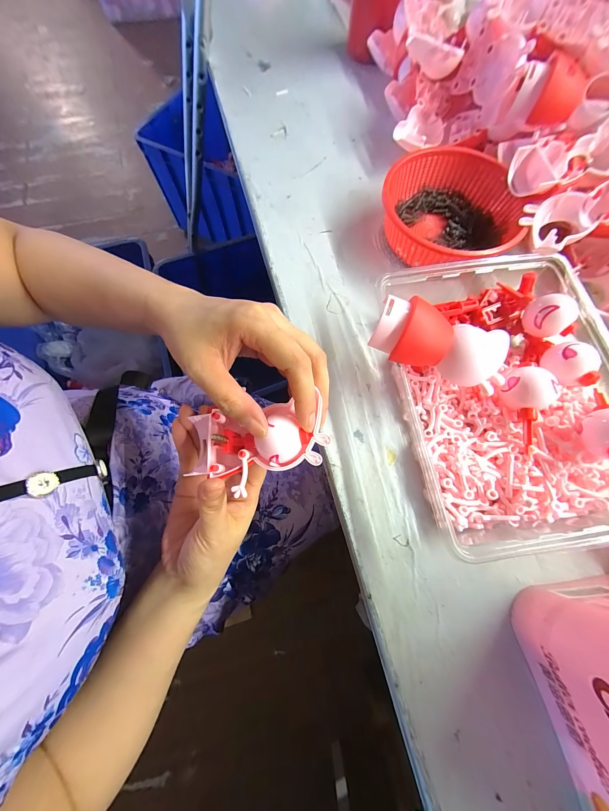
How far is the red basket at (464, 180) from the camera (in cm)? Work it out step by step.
Edge pixels: (382, 203), (527, 203)
Physical size ≈ 14.7 cm
Apparent size = 527 - 382 = 145 px
Focal length ≈ 280 px
Distance = focal length × physical size / apparent size = 280 × 14.7 / 145 = 28.4 cm
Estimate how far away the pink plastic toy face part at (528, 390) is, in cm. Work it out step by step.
Edge pixels: (498, 388), (559, 388)
Physical size ≈ 4.5 cm
Apparent size = 559 - 498 = 61 px
Distance = focal length × physical size / apparent size = 280 × 4.5 / 61 = 20.7 cm
